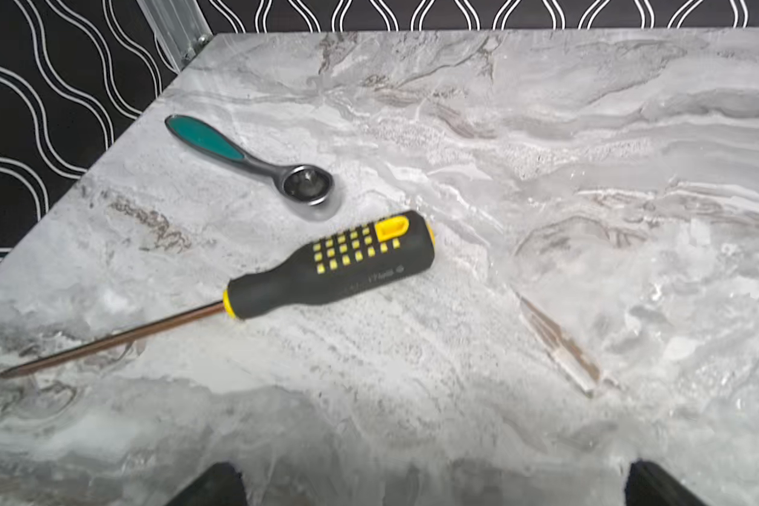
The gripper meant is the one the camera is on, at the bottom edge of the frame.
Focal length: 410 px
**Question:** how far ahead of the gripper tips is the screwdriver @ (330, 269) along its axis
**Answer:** 3.8 inches

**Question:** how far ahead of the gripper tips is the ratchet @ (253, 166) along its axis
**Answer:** 7.3 inches

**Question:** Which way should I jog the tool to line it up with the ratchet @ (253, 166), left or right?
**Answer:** left

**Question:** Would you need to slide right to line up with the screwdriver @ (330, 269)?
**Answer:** no

